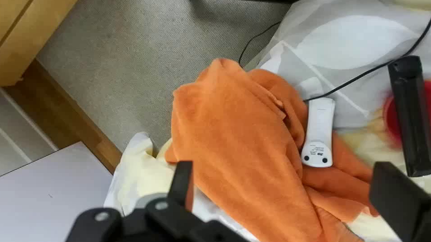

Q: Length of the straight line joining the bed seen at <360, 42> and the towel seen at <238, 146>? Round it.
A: Approximately 29cm.
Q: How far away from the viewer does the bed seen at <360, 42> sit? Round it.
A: It's 59cm away.
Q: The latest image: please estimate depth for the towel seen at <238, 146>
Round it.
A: The depth is 60cm.
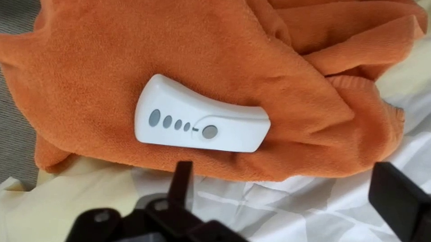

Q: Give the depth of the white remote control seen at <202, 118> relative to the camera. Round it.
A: It's about 29cm away.
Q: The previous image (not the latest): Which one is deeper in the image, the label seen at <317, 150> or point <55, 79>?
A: I think point <55, 79>.
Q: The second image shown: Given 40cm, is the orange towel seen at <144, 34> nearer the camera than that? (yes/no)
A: Yes.
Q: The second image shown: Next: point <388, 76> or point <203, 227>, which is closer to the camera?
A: It looks like point <203, 227> is nearer.
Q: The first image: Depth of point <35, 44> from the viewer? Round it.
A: Somewhere near 143cm.
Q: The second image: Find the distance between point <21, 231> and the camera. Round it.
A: 33cm.
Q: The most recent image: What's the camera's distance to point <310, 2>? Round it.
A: I'd say 36cm.
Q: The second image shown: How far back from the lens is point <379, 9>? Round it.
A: That's 36cm.
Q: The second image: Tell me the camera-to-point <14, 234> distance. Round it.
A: About 34cm.
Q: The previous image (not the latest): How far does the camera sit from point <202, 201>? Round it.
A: Roughly 68cm.
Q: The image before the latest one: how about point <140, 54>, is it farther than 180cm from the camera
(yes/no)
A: No.
